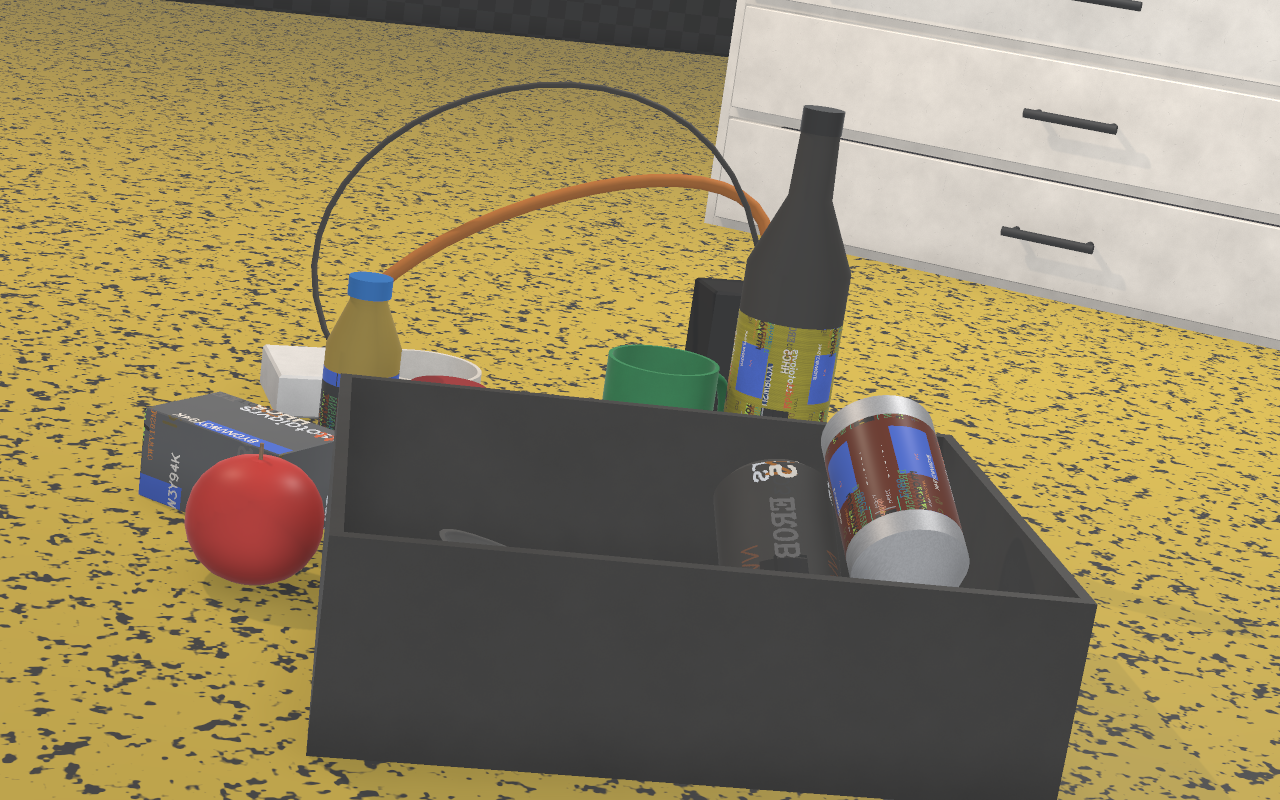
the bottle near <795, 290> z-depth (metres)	1.49
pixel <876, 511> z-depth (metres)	1.17
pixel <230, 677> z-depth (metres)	1.16
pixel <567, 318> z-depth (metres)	2.08
